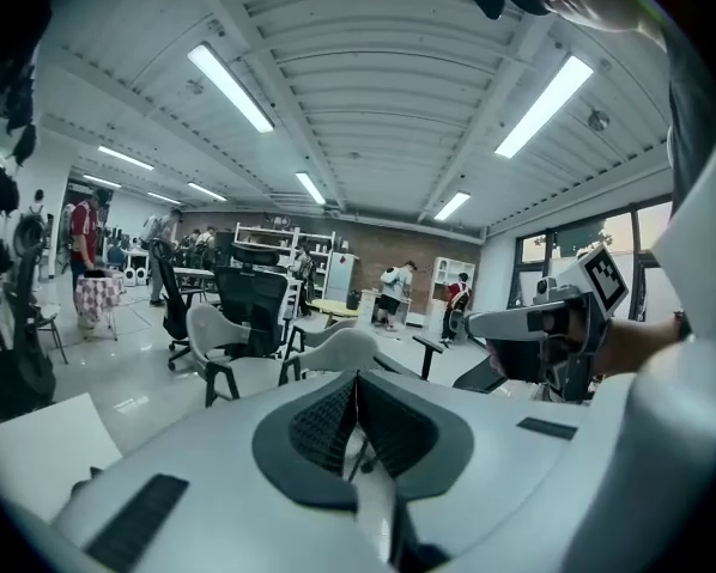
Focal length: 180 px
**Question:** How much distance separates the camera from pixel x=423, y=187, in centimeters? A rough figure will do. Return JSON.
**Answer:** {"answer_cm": 298}

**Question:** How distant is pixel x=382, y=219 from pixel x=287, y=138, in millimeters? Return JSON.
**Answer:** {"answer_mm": 2759}

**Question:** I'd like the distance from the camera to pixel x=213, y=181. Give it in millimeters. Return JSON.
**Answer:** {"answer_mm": 3213}

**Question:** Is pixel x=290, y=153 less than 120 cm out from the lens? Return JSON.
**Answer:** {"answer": false}

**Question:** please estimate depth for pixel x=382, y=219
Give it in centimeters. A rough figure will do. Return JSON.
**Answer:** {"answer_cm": 423}

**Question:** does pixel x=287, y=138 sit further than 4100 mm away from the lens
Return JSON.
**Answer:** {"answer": false}

